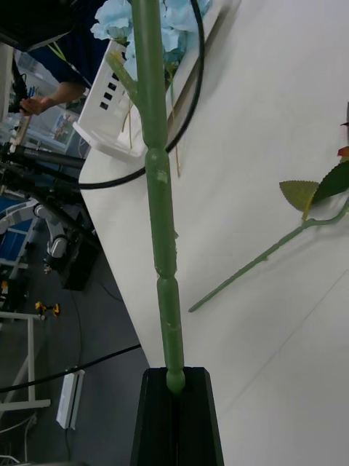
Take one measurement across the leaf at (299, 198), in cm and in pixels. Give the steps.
Physical span ~ 3.2 cm
Edges: (299, 180), (299, 210)
Span in the image = 210 - 180 = 30 px
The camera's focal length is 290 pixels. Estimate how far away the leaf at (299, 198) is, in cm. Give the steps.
Depth = focal length * physical span / span in the image = 290 * 3.2 / 30 = 30.9 cm
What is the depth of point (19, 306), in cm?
433.9
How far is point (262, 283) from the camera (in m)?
0.313
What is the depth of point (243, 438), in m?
0.284
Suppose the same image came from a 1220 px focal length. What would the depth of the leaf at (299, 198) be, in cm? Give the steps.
Depth = focal length * physical span / span in the image = 1220 * 3.2 / 30 = 130.1 cm
